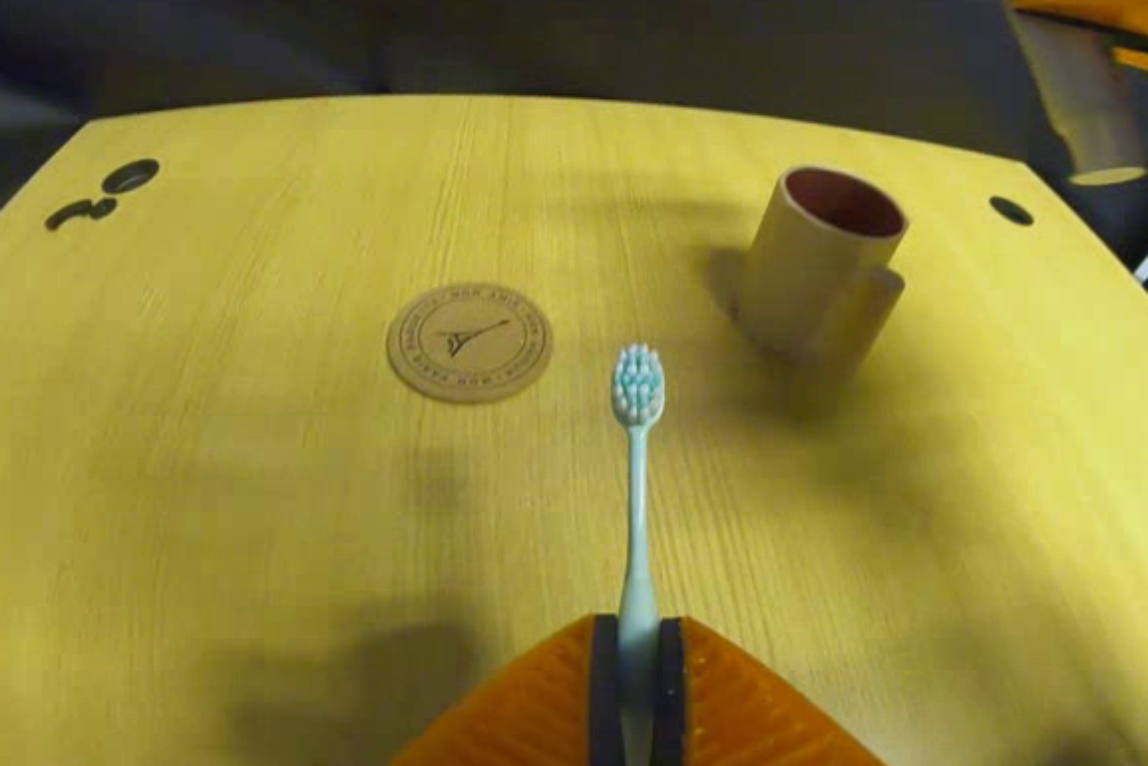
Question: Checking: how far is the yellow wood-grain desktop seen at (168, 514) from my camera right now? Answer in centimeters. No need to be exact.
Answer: 22 cm.

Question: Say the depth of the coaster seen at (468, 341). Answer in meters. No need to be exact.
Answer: 0.33 m.

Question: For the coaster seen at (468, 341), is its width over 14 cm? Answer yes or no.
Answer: No.

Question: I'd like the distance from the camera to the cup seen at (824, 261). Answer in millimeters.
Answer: 313 mm.

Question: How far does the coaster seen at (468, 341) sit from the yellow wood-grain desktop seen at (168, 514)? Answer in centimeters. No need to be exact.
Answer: 19 cm.

